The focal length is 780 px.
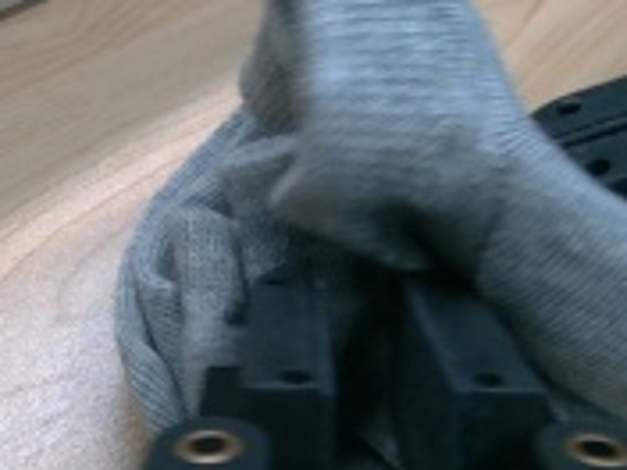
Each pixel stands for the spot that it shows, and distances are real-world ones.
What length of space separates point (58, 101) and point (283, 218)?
8.4 cm

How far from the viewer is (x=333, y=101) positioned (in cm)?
7.2

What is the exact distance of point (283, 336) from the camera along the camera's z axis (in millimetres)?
78

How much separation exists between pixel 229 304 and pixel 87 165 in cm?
6.3

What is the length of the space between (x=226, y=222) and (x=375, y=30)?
0.03 metres

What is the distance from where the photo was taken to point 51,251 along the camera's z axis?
0.421 feet

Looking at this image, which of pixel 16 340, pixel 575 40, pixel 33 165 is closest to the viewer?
pixel 16 340

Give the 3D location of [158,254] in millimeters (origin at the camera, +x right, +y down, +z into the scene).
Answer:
(-21, 3, 103)

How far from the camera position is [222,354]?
8.8 centimetres

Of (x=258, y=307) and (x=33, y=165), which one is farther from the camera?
(x=33, y=165)

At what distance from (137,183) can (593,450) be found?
9.9 cm

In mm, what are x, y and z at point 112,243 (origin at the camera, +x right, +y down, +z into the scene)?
(-35, 2, 132)

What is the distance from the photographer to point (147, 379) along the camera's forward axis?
102 mm

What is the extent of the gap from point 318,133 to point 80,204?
0.246ft

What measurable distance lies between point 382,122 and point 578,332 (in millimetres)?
29

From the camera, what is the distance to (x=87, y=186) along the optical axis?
13.9 cm

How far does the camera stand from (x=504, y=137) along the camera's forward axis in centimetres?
7.4

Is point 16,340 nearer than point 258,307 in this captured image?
No

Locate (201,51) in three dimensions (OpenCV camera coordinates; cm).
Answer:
(-2.4, -3.9, 16.8)

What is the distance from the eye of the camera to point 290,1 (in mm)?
76

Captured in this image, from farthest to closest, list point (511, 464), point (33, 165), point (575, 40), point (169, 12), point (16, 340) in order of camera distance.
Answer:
point (575, 40) > point (169, 12) > point (33, 165) > point (16, 340) > point (511, 464)

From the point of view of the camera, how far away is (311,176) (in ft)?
0.25
